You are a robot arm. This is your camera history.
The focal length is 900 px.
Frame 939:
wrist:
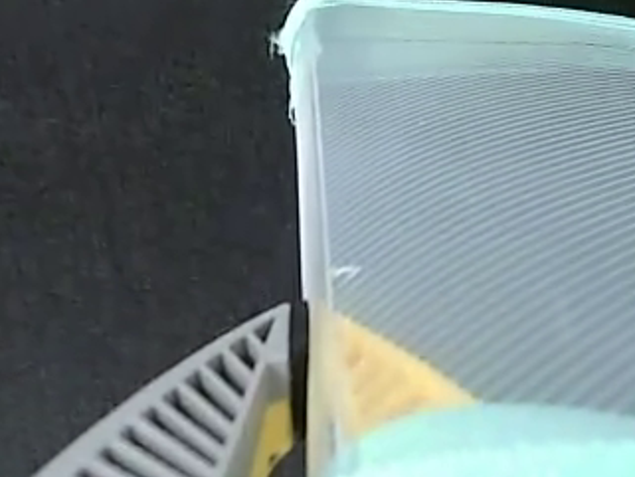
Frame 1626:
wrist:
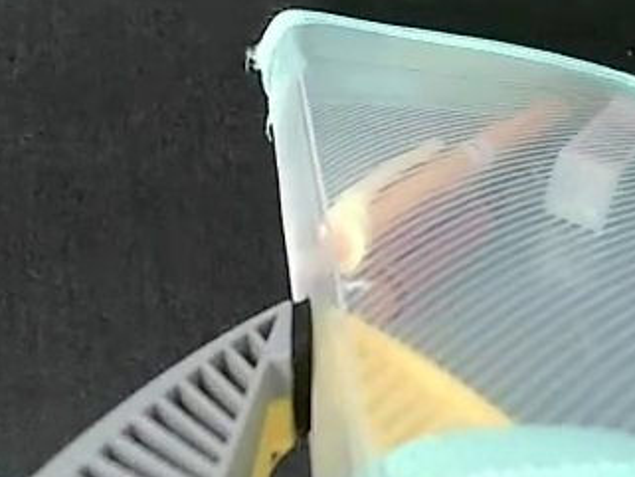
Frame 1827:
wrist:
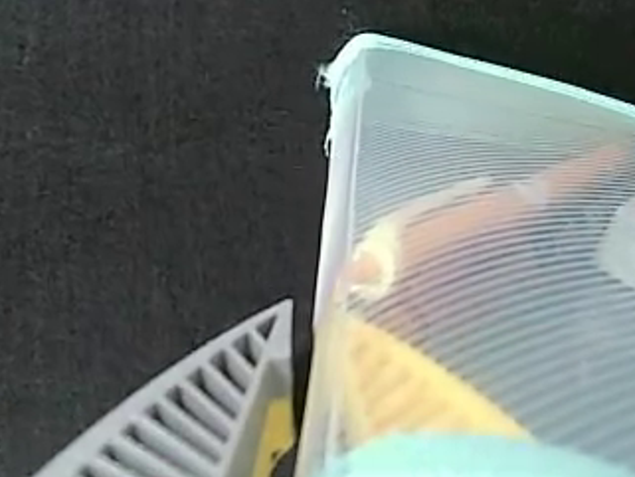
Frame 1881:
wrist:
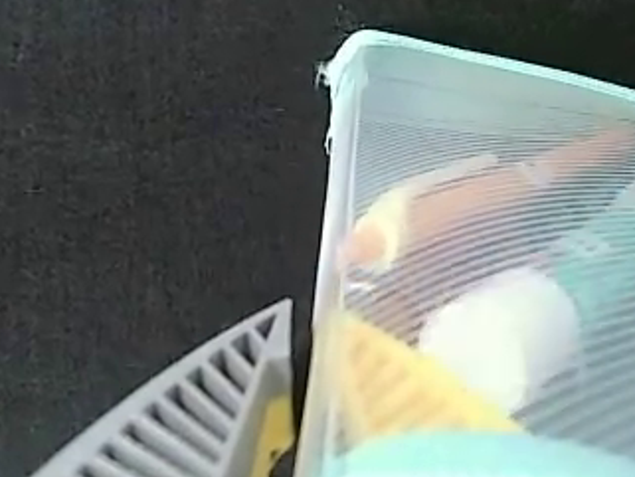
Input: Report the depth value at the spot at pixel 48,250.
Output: 10.3 inches
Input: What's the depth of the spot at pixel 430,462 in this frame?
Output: 3.8 inches
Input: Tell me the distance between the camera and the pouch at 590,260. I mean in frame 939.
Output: 8.5 inches
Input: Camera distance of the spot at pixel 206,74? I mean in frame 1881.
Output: 10.0 inches
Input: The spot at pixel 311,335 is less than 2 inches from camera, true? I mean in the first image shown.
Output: no
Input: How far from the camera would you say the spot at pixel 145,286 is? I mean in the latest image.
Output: 10.3 inches
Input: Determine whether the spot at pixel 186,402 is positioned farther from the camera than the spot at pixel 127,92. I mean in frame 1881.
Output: no
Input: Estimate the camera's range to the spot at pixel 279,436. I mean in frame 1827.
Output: 4.9 inches
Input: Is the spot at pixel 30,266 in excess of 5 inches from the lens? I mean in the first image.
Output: yes
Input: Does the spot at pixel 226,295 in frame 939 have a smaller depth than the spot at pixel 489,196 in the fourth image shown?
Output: no
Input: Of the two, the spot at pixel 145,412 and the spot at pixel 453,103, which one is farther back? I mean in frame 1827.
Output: the spot at pixel 453,103
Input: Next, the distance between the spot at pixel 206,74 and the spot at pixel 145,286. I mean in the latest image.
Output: 2.5 inches
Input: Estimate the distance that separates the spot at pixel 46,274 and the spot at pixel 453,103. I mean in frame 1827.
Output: 5.0 inches
